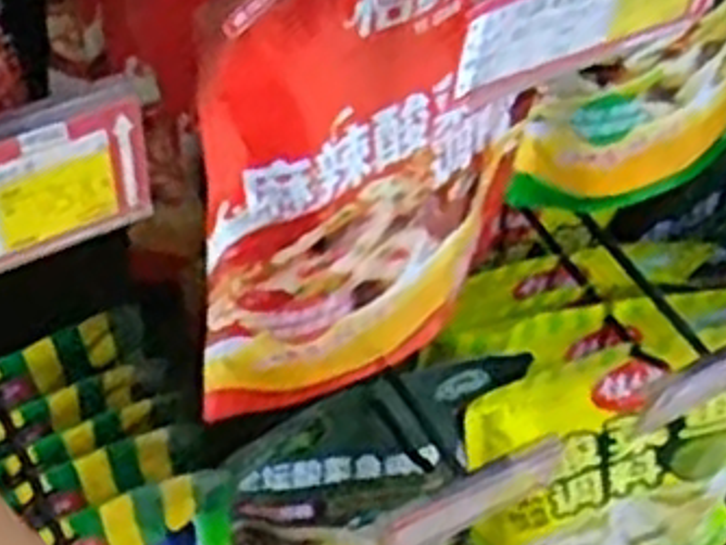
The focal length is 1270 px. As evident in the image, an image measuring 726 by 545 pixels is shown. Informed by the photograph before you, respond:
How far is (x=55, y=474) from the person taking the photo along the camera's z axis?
65.3cm

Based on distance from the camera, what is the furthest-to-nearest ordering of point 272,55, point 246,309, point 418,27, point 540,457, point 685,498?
point 685,498 > point 540,457 > point 246,309 > point 418,27 > point 272,55

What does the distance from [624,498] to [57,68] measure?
0.438 meters

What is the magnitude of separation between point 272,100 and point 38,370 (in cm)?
31.3

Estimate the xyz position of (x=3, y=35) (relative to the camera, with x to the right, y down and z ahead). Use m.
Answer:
(-0.161, -0.106, 0.560)

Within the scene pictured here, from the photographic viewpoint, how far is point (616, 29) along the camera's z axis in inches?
14.78

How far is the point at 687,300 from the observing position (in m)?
0.759

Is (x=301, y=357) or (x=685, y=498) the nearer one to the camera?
(x=301, y=357)

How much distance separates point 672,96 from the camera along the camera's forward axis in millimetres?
642

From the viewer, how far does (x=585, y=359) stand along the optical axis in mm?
731

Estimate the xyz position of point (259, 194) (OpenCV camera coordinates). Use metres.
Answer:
(-0.039, -0.030, 0.480)

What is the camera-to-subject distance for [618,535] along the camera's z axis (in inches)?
32.64

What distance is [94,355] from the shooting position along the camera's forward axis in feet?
2.388

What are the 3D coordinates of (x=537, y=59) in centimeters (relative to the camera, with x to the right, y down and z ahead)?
(5.0, -6.1, 36.5)

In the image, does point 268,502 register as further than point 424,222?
Yes

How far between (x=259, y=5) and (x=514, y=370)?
13.78 inches

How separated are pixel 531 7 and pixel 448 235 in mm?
241

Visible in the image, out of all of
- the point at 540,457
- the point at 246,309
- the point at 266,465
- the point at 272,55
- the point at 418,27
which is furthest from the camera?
the point at 266,465

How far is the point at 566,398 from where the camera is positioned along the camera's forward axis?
0.736 meters

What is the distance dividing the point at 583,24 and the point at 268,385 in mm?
266

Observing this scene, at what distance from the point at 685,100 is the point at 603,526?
0.997ft

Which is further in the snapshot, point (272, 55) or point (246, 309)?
point (246, 309)

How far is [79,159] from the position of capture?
0.300m
